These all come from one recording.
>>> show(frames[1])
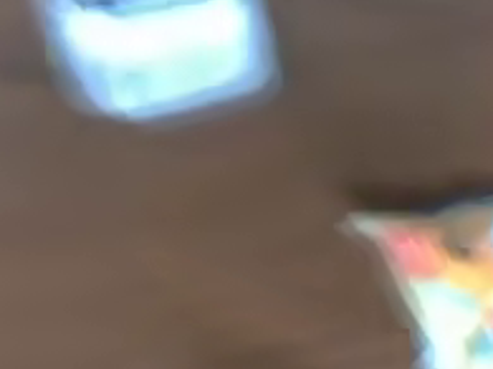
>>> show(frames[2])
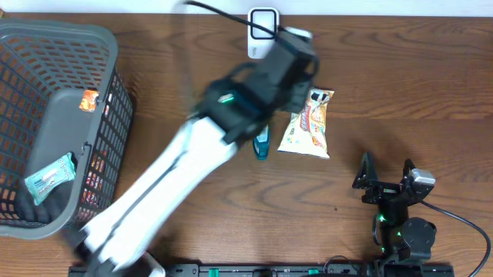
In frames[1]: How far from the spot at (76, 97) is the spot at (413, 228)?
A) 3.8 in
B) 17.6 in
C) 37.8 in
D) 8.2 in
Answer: D
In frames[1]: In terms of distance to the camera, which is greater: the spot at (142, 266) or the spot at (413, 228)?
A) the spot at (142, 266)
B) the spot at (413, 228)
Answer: A
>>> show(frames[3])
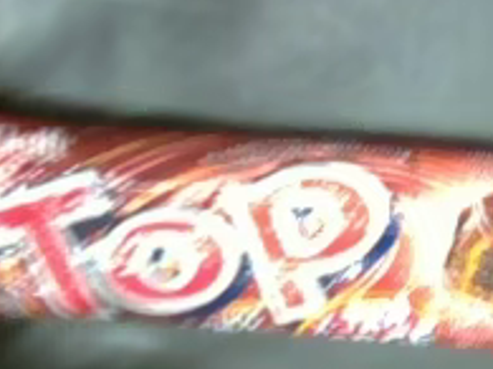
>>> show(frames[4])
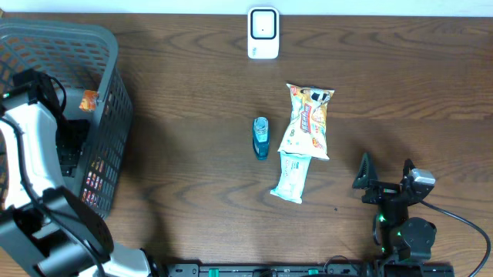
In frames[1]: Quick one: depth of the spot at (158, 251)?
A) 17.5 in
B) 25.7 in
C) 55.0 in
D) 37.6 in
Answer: A
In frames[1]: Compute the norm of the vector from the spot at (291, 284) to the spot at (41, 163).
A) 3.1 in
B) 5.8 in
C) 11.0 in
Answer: B
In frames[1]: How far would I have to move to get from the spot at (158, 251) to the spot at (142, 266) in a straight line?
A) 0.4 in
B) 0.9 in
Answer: A
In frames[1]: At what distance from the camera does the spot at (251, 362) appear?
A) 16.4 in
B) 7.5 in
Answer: A
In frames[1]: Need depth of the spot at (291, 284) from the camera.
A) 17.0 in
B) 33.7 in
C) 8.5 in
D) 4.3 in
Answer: A
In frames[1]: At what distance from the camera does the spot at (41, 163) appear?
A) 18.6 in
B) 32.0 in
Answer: A
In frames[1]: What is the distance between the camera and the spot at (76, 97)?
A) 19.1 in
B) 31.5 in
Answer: A
